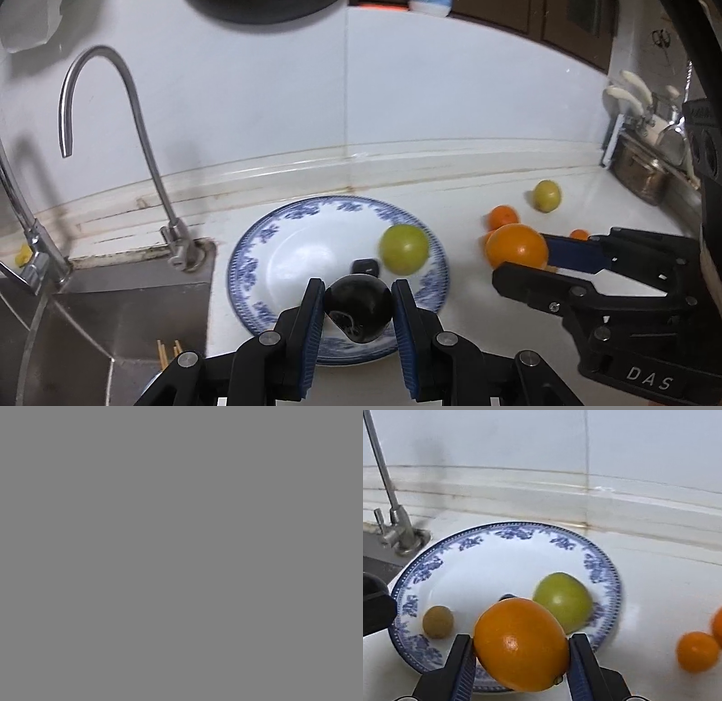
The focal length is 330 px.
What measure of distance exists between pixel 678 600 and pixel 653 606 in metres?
0.027

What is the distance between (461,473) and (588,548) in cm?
20.8

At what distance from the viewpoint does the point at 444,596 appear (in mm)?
310

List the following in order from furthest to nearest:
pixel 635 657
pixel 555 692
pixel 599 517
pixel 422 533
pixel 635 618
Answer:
pixel 422 533, pixel 599 517, pixel 635 618, pixel 635 657, pixel 555 692

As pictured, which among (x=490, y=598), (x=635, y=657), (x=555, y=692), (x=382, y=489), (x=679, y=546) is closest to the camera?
(x=555, y=692)

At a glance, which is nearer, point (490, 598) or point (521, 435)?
point (490, 598)

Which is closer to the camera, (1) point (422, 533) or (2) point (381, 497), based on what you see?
(1) point (422, 533)

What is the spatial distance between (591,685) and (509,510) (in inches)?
13.83

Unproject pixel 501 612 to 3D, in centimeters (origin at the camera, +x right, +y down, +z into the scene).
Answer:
(-1.4, 2.0, 11.4)

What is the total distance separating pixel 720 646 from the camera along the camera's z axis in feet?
0.774

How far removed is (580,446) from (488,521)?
15.3 centimetres

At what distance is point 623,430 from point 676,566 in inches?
6.03

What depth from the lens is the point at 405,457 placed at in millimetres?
446

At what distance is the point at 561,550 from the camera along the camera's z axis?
0.349 meters

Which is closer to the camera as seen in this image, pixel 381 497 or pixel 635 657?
pixel 635 657

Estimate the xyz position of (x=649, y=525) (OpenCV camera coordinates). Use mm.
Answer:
(123, -34, 365)

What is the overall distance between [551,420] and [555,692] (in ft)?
0.903

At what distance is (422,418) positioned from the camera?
0.394 m

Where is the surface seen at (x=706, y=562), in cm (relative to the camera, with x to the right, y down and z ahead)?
(17.9, 0.8, 32.8)

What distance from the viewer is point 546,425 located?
0.349 metres

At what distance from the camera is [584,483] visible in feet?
1.241

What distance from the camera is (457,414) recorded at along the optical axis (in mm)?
375

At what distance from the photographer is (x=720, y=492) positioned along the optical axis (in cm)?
32.2
